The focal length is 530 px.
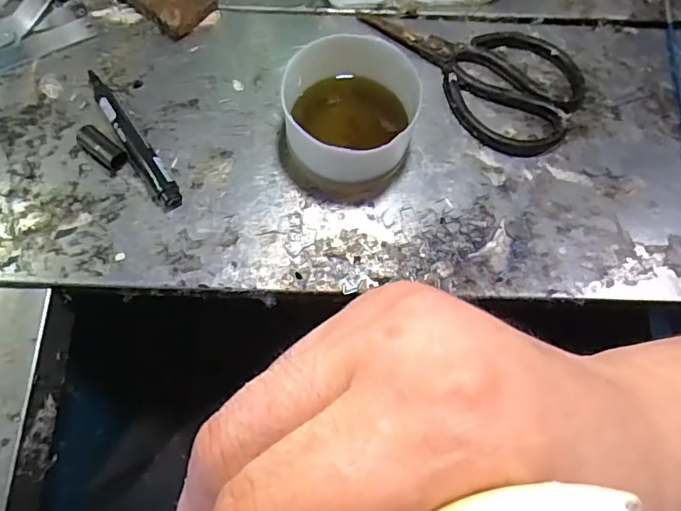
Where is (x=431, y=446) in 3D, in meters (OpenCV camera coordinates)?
(0.014, 0.030, 0.084)

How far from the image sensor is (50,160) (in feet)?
1.267

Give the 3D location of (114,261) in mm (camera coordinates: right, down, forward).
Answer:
(-156, 4, 365)

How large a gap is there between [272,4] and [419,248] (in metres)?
0.245

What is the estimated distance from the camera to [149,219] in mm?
374

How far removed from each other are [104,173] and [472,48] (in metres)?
0.299

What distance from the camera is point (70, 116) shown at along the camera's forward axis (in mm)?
398

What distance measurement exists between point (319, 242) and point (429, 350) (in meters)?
0.284

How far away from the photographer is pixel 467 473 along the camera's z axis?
84 millimetres

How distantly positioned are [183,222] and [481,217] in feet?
0.704

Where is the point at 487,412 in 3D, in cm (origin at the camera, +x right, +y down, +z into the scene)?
(2.4, 2.5, 8.6)

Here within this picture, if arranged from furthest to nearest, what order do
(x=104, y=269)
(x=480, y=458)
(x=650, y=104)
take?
(x=650, y=104) → (x=104, y=269) → (x=480, y=458)

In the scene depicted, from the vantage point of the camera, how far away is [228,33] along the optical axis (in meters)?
0.432

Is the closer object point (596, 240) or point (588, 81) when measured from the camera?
point (596, 240)

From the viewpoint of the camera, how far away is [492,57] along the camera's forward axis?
42.1 centimetres

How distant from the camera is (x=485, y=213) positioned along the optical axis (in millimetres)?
388

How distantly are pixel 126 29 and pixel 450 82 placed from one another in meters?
0.263

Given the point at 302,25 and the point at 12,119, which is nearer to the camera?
the point at 12,119

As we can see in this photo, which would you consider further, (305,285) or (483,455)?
(305,285)

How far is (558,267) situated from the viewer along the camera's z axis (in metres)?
0.378

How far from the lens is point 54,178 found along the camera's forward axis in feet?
1.257

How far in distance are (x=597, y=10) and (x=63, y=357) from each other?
1.692 ft

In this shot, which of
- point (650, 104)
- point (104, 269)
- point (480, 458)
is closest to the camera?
point (480, 458)
